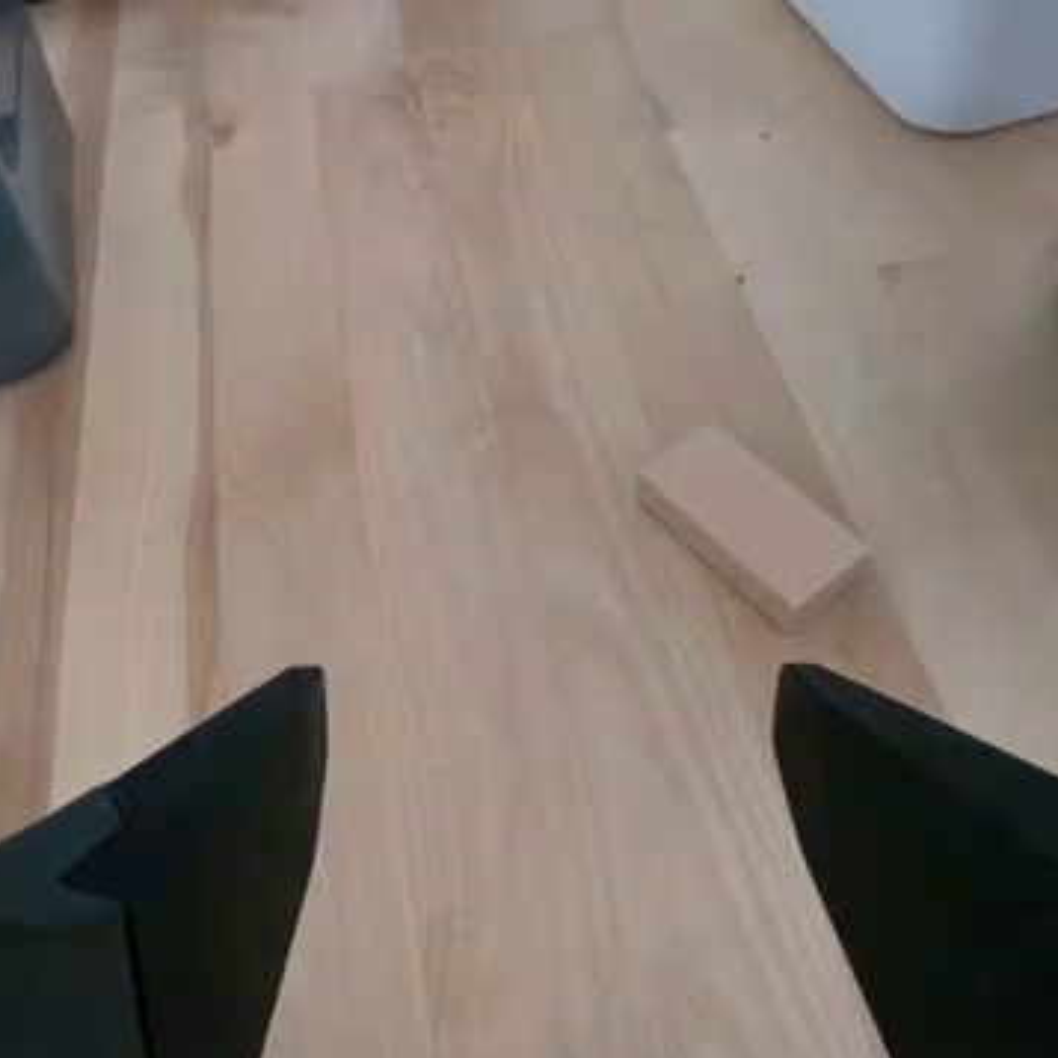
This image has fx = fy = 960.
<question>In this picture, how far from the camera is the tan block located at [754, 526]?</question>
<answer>Approx. 263 millimeters.</answer>
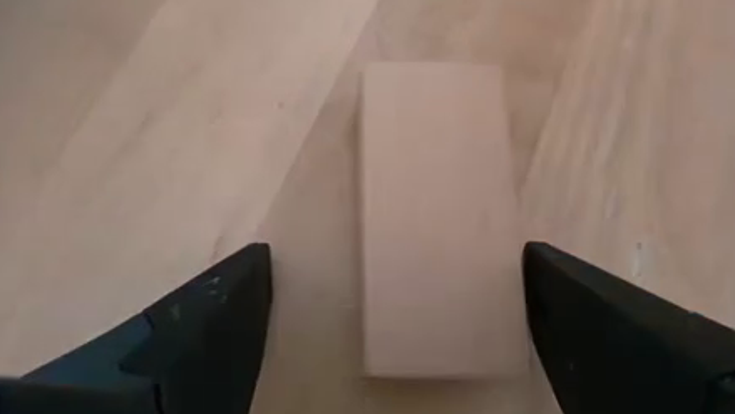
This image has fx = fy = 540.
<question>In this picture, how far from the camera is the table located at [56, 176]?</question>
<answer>Approx. 112 millimeters.</answer>
